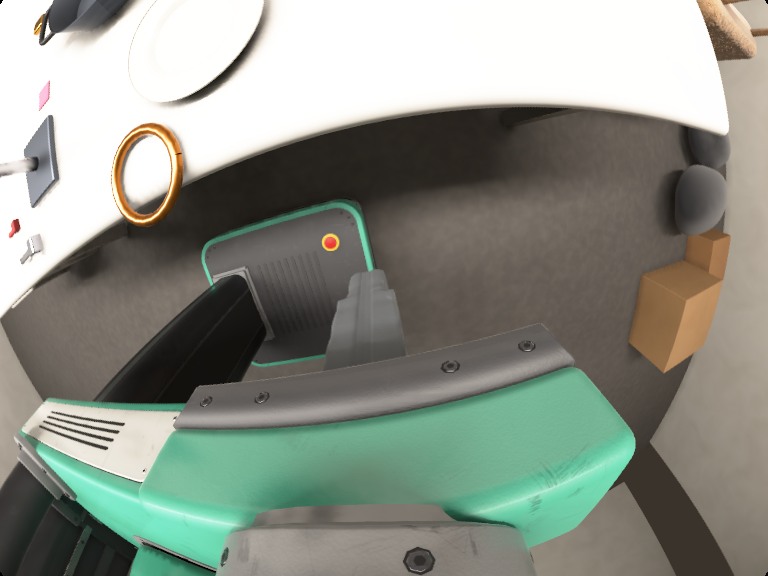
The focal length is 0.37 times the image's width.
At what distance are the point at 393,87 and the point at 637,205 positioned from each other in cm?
149.8

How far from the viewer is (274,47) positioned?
6.50 inches

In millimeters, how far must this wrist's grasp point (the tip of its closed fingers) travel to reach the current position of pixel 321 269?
630

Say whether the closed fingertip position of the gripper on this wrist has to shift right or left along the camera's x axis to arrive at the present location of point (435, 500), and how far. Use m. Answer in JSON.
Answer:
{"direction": "right", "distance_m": 0.017}

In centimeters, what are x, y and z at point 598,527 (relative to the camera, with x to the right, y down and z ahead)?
(276.9, 309.2, 202.4)

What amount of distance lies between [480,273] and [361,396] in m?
1.099

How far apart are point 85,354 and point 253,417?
237.5 centimetres

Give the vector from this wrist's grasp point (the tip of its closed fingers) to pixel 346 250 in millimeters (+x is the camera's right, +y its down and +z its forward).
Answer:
(-93, -102, 588)

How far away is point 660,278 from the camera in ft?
3.394

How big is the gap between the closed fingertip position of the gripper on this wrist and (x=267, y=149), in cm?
15.3

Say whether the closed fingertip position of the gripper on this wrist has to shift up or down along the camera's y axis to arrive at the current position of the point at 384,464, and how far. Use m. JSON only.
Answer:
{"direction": "down", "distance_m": 0.031}

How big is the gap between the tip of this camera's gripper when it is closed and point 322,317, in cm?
69.2

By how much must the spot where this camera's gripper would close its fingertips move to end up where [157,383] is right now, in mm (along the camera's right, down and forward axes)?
(-370, 159, 172)

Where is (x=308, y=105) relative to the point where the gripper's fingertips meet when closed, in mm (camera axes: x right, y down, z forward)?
(-51, -143, 3)

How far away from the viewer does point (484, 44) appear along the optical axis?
0.558 ft

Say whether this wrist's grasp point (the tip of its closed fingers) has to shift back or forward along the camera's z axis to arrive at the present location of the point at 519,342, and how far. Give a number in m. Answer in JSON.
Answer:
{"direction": "back", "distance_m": 0.117}

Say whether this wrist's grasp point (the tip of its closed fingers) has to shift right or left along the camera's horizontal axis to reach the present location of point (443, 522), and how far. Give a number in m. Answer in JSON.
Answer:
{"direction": "right", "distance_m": 0.017}

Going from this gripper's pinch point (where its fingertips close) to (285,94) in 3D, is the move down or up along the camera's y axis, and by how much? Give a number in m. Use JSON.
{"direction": "up", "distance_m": 0.154}

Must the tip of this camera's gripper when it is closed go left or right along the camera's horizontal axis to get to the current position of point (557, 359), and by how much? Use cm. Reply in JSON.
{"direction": "right", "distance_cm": 5.0}

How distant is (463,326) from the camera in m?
1.179
